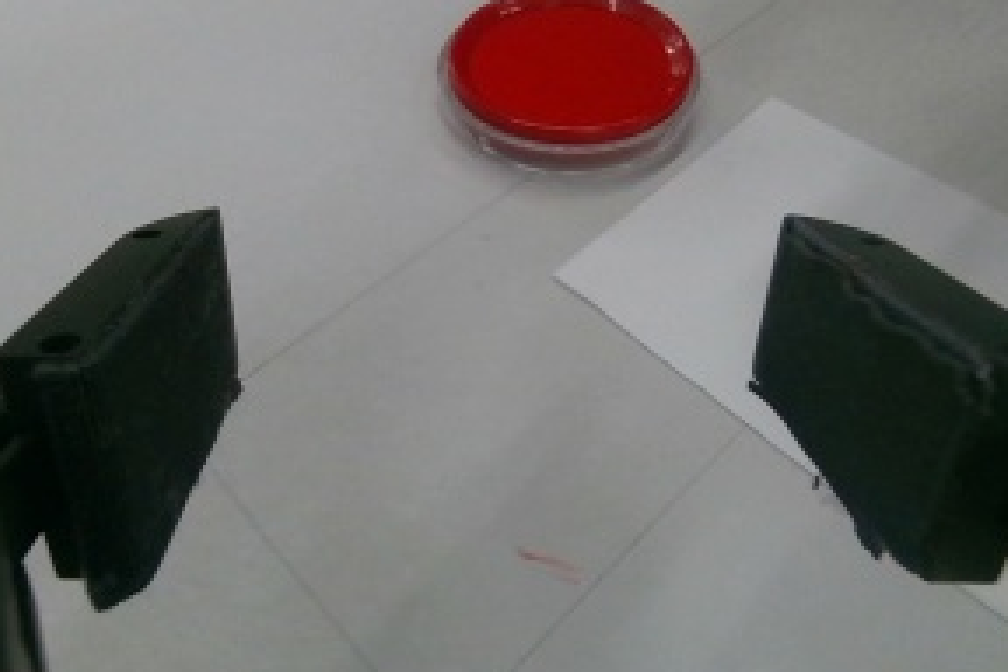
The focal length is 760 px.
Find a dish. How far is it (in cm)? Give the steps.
Pixel: (572, 78)
Edge pixels: (446, 71), (694, 71)
Apparent span = 694 - 446 = 248 px
Physical span ≈ 7.5 cm
Distance = focal length · physical span / apparent span = 760 · 7.5 / 248 = 23.0 cm
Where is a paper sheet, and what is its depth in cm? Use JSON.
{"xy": [701, 285], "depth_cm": 20.0}
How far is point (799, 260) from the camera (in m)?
0.080
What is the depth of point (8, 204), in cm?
22.6
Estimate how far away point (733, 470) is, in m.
0.169
